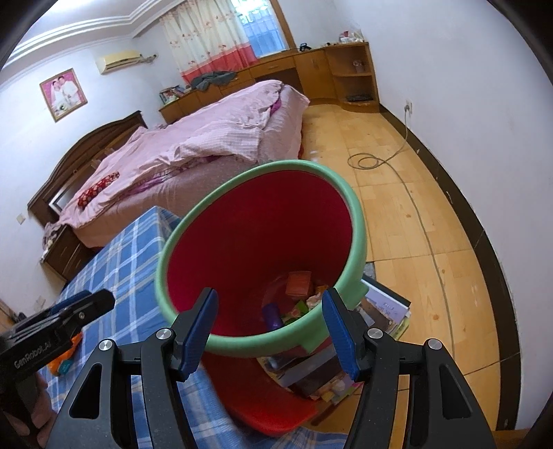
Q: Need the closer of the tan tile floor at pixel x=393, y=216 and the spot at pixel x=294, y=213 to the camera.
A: the spot at pixel x=294, y=213
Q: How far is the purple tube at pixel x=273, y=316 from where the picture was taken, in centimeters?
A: 39.1 centimeters
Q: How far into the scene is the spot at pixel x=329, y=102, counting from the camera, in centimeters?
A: 231.5 centimeters
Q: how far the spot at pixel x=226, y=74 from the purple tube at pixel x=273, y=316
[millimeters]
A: 3169 millimeters
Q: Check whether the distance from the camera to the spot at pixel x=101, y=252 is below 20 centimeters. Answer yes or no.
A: no
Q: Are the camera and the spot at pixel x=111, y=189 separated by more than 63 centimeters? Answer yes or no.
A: yes
